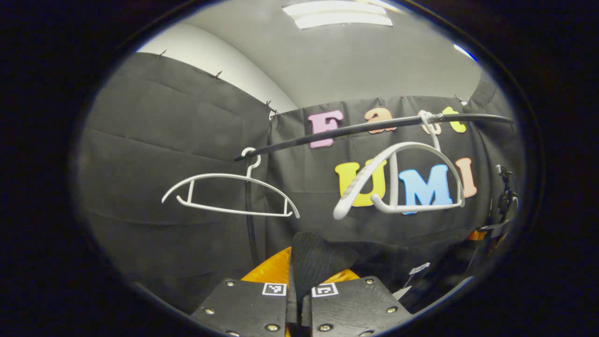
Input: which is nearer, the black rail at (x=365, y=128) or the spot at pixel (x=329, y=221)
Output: black rail at (x=365, y=128)
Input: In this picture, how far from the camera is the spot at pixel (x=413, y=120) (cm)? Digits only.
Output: 20.4
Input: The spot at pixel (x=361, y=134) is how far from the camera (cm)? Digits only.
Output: 96.5
